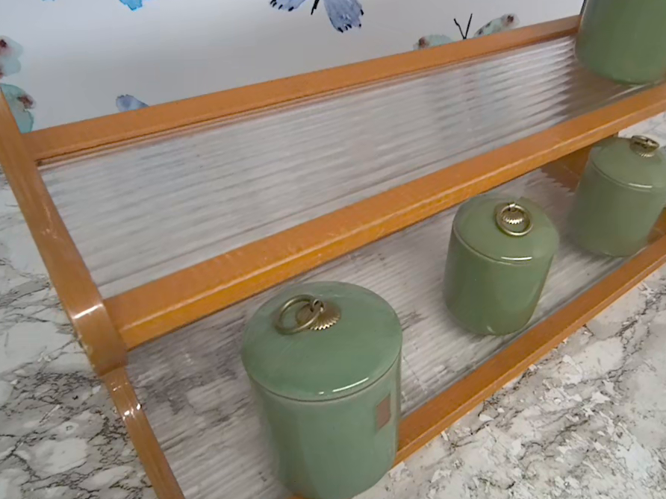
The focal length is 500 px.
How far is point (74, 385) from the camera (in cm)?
33.6
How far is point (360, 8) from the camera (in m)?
0.549
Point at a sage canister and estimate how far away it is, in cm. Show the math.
Position in the image: (321, 344)
Opposite edges: (252, 391), (399, 391)
Size in pixels = 399 - 252 = 147 px
Physical size ≈ 6.9 cm
Distance from the camera = focal length × physical size / size in pixels = 500 × 6.9 / 147 = 23.5 cm
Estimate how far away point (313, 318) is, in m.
0.242
